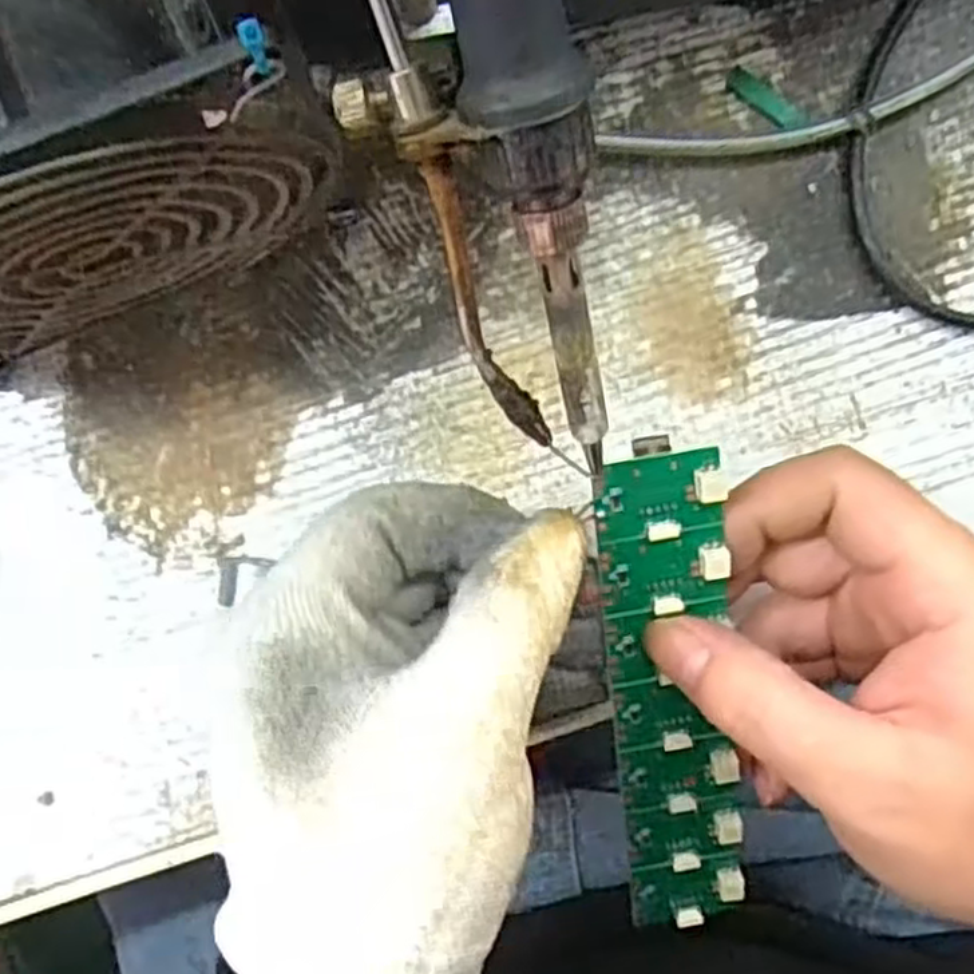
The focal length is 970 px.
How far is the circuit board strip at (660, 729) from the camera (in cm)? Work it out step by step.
Edge pixels: (663, 450), (681, 929)
True size ≈ 12.1 cm
Apparent size = √((681 - 663)² + (929 - 450)²) = 479 px
Depth = focal length · true size / apparent size = 970 · 12.1 / 479 = 24.5 cm
